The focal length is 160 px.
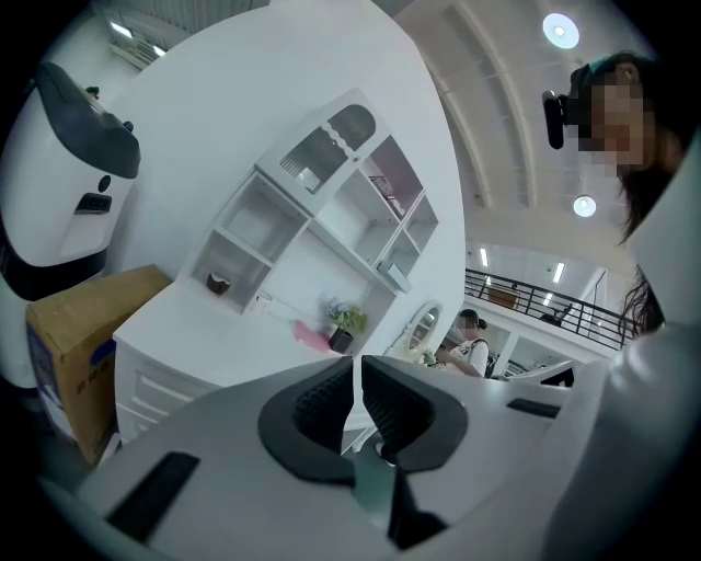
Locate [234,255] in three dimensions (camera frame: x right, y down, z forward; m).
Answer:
(-0.577, -0.110, 0.717)

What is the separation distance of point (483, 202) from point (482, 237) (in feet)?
3.89

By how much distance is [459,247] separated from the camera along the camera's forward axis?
1.91 m

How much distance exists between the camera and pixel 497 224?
417.6cm

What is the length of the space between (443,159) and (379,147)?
105.9cm

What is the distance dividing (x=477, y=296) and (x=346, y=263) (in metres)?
4.86

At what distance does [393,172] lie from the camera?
3.140 ft

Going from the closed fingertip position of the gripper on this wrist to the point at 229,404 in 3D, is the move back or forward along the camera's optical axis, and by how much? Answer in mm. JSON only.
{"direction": "back", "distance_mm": 60}

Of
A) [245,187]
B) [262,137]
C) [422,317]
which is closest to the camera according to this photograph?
[245,187]

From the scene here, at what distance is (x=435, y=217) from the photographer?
3.573 ft

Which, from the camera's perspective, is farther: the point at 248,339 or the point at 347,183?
the point at 347,183

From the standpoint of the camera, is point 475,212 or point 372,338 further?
point 475,212

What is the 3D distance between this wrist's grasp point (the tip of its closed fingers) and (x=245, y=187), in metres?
0.66

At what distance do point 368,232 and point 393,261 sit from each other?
29.7 centimetres

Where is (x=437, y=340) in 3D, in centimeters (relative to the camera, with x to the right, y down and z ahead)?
(126.6, 91.9, 220.0)

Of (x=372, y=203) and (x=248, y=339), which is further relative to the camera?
(x=372, y=203)

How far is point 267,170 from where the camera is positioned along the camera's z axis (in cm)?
49.4

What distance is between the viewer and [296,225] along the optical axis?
28.84 inches

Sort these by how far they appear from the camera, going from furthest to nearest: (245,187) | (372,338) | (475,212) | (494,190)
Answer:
1. (475,212)
2. (494,190)
3. (372,338)
4. (245,187)

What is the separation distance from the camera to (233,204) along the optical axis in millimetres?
499

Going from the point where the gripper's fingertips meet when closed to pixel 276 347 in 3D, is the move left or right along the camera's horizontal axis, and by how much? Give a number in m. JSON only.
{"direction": "left", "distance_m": 0.307}

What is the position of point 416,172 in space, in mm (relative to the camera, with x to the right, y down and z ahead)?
(399, -648, 877)

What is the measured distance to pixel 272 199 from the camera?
70.0cm

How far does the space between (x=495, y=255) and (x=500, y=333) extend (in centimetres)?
290.0

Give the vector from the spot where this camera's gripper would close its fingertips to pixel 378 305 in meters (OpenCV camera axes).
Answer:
(0.174, 0.131, 0.995)

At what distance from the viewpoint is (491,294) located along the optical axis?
4345 mm

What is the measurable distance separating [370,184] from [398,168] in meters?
0.35
